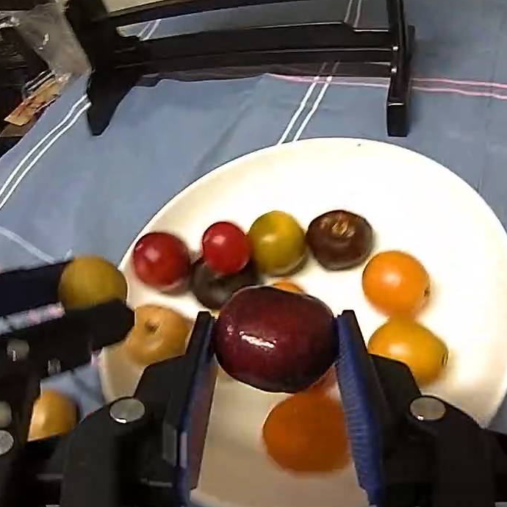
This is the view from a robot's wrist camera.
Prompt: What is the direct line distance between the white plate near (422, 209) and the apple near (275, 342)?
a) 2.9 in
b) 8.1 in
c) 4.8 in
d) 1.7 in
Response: b) 8.1 in

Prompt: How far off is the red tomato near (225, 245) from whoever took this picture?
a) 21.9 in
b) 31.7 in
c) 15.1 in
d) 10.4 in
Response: d) 10.4 in

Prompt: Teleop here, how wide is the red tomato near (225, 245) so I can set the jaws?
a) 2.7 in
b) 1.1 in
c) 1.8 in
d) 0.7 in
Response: b) 1.1 in

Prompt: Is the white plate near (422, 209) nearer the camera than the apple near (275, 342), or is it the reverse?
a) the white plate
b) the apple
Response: b) the apple

